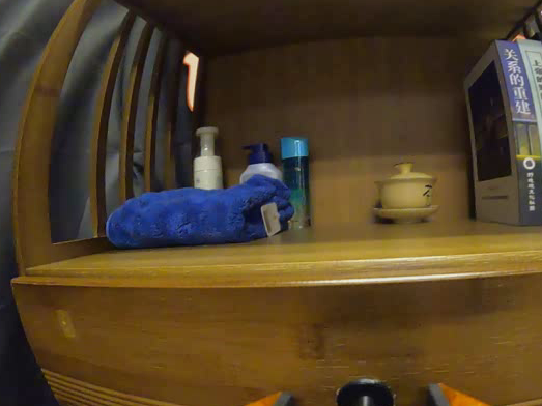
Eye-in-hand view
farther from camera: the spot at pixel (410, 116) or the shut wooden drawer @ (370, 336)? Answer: The spot at pixel (410, 116).
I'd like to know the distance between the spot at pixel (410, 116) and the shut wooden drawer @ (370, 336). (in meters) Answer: 0.573 metres.
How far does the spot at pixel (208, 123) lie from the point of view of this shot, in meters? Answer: 0.715 metres.
